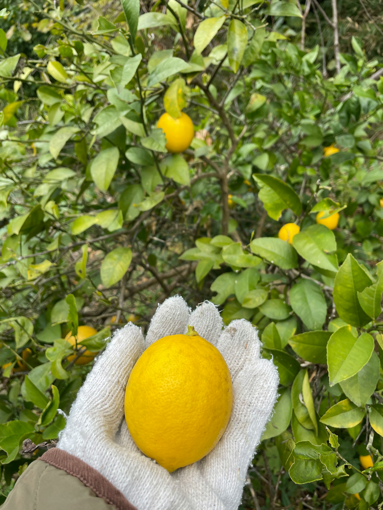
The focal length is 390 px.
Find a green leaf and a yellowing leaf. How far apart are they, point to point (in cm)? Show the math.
Green leaf: at (350, 290), depth ≈ 46.1 cm
Yellowing leaf: at (236, 43), depth ≈ 56.4 cm
Gap across the image ≈ 37.4 cm
Depth gap = 56.4 - 46.1 = 10.3 cm
Distance = √(gap across the image² + depth gap²) = √(37.4² + 10.3²) = 38.8 cm
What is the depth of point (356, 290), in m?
0.458
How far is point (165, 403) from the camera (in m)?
0.464
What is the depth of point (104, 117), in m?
0.606
